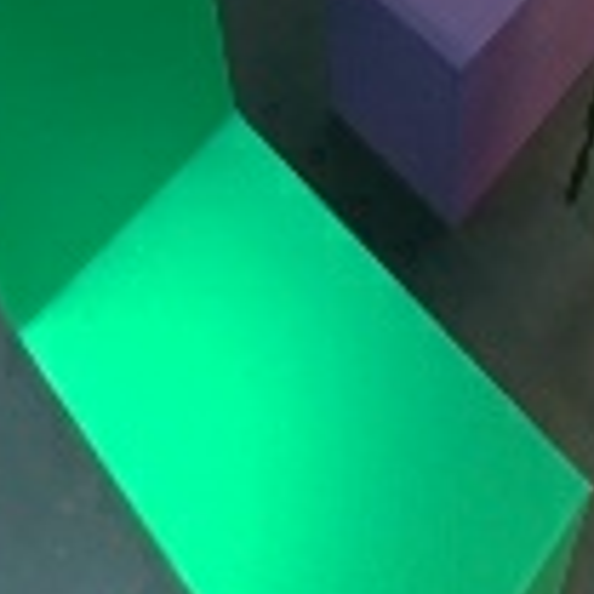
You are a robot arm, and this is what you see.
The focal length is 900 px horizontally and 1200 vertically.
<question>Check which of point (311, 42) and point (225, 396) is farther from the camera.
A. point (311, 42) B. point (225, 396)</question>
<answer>A</answer>
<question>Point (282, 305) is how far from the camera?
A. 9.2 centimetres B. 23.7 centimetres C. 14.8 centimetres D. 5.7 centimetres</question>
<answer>A</answer>
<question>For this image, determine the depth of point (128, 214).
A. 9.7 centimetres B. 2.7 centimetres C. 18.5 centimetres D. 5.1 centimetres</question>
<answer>A</answer>
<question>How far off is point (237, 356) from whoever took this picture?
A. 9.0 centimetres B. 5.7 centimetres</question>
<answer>A</answer>
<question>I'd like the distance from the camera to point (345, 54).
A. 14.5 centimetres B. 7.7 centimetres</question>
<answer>A</answer>
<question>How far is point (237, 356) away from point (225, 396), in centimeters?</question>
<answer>0.3 centimetres</answer>
